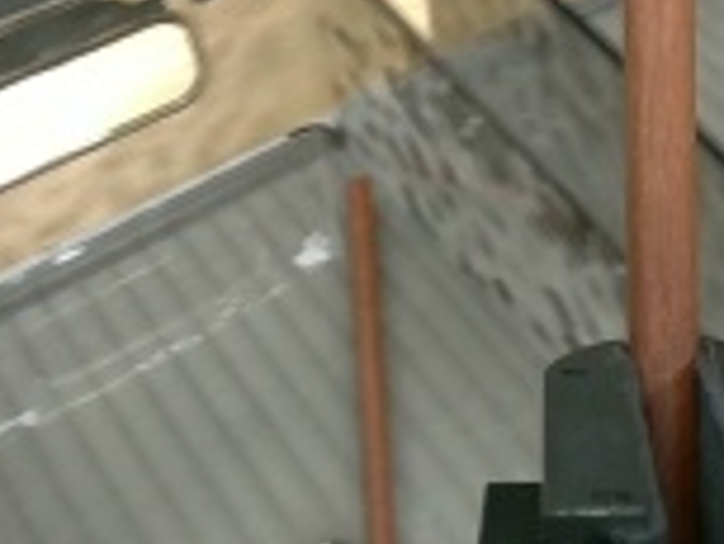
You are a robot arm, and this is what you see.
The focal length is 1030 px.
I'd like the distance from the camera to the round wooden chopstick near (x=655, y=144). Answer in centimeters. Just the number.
9.3
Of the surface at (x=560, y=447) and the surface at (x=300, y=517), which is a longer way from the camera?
surface at (x=300, y=517)
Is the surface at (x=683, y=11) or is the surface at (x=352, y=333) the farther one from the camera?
surface at (x=352, y=333)
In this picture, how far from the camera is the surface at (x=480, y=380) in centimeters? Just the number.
27.8
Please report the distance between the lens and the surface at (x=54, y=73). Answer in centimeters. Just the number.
28.2
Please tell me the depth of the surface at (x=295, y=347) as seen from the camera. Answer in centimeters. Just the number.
29.2
